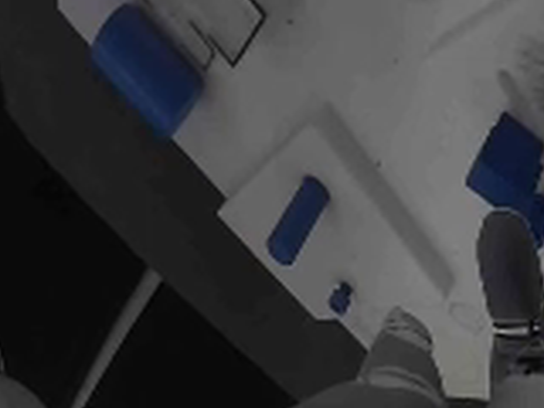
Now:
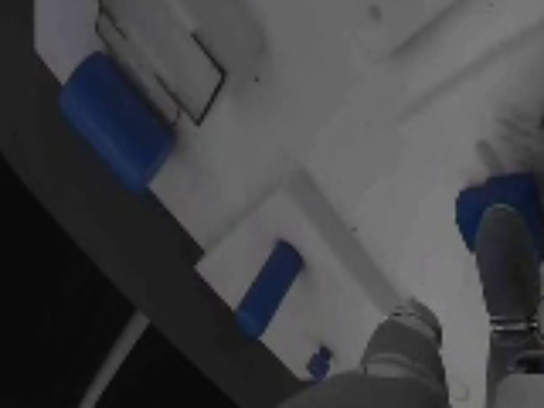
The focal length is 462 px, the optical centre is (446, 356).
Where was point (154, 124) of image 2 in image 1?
[183, 72]
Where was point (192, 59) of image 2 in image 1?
[228, 4]
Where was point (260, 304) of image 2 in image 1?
[285, 240]
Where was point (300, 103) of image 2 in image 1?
[331, 43]
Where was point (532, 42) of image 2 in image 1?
out of view
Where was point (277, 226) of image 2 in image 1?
[304, 161]
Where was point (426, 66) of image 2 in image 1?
[452, 5]
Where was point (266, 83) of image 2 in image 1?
[299, 25]
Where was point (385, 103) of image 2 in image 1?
[413, 40]
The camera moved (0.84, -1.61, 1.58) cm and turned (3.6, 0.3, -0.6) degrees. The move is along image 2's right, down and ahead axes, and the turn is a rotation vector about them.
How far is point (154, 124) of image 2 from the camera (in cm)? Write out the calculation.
Match in image 1: (183, 72)
Lens distortion: too large to triangulate
Depth by eye ≈ 19.5 cm
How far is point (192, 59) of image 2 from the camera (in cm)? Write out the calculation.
Match in image 1: (228, 4)
Lens distortion: too large to triangulate
Depth by eye ≈ 14.0 cm
